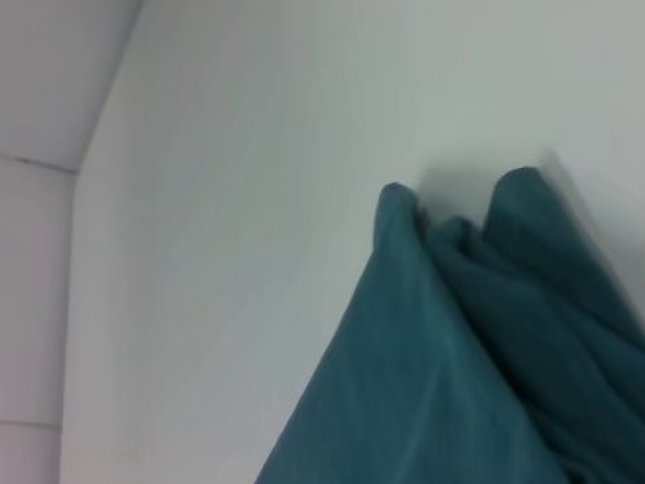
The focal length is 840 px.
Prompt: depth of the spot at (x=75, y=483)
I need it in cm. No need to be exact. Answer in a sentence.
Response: It's about 87 cm away.

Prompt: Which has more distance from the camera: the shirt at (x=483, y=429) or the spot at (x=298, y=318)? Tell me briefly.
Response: The spot at (x=298, y=318), by depth.

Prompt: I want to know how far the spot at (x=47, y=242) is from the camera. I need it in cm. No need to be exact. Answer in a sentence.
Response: It's roughly 115 cm from the lens.

